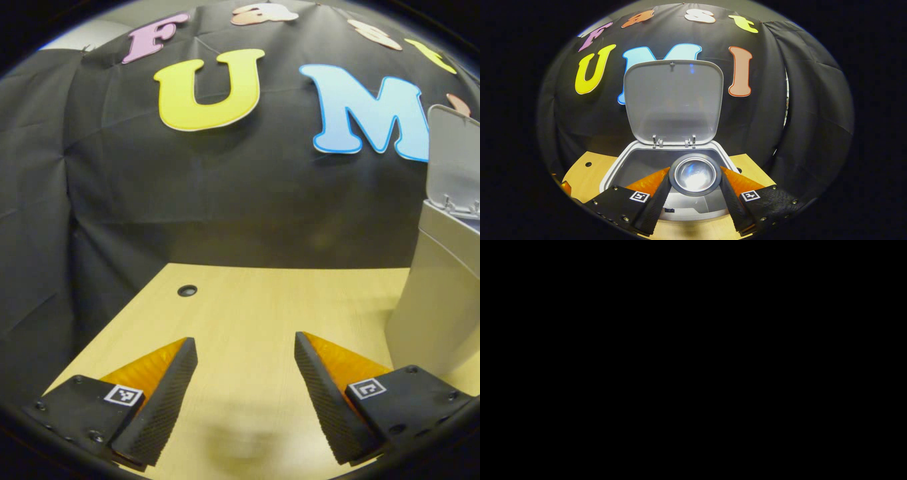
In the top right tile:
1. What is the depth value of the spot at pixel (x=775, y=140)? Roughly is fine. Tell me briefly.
The depth of the spot at pixel (x=775, y=140) is 56 centimetres.
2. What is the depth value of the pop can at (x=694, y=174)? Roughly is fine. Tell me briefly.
The depth of the pop can at (x=694, y=174) is 12 centimetres.
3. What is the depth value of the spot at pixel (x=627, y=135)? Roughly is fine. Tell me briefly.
The depth of the spot at pixel (x=627, y=135) is 44 centimetres.
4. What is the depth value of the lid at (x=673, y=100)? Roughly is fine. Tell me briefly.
The depth of the lid at (x=673, y=100) is 19 centimetres.
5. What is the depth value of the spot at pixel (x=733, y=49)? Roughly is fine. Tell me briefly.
The depth of the spot at pixel (x=733, y=49) is 37 centimetres.
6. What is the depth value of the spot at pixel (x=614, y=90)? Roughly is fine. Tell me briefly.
The depth of the spot at pixel (x=614, y=90) is 36 centimetres.
